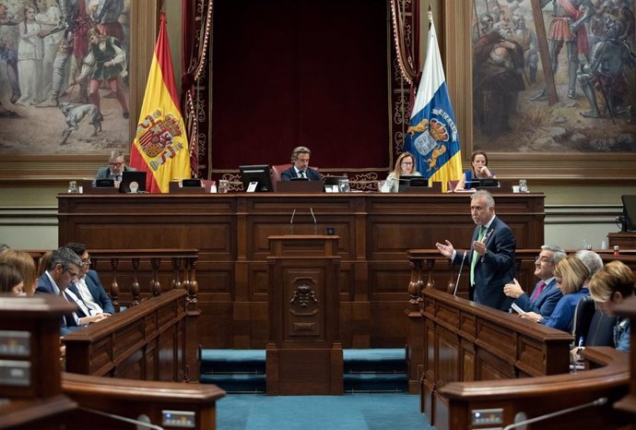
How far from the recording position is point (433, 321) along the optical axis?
6.35m

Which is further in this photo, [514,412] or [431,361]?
[431,361]

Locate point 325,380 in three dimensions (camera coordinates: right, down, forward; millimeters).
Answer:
(68, 1446, 7336)

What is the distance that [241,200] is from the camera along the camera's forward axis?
8.55m

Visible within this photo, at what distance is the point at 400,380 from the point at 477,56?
5.79 metres

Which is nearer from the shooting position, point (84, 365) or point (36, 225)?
point (84, 365)

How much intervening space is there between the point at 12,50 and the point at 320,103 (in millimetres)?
4294

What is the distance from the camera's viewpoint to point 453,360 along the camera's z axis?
18.5 ft

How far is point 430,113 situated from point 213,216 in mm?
3772

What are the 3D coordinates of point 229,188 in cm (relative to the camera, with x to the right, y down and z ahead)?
(-123, -36, 1162)

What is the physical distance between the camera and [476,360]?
4996 millimetres

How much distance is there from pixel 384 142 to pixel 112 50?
4.00m

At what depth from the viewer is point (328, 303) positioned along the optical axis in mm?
7426

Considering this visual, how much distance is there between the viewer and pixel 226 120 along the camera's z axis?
39.3 ft

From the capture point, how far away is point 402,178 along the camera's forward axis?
9.16 meters

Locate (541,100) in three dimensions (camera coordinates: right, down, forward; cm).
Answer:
(313, -160, 1173)

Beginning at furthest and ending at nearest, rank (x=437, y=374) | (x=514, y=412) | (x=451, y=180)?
(x=451, y=180)
(x=437, y=374)
(x=514, y=412)

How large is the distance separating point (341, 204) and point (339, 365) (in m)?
1.89

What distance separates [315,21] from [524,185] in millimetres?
4439

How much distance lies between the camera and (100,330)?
3.96 metres

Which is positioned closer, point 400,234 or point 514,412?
point 514,412

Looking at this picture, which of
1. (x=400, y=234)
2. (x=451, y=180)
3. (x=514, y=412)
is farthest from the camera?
(x=451, y=180)

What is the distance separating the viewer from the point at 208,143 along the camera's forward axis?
11836 mm
